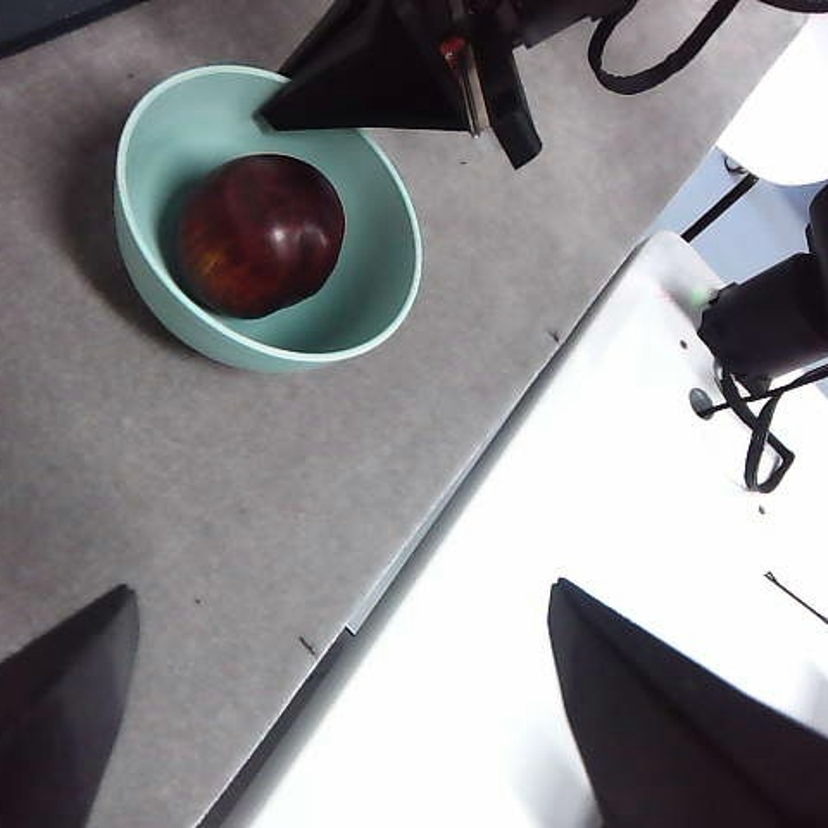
### Compared with the left side of the image, does the right side show less or more of the pale green bowl located at (192, 125)?
less

### If the red apple were laid flat and centered on top of the pale green bowl located at (192, 125), would it overhang the edges?
no

### With the camera held level facing north, which way from centre lies the pale green bowl located at (192, 125), east or west?
west

### Which word should not go in the gap of 'in real life, the red apple is ___ than the pale green bowl located at (192, 125)', bigger or smaller?
bigger

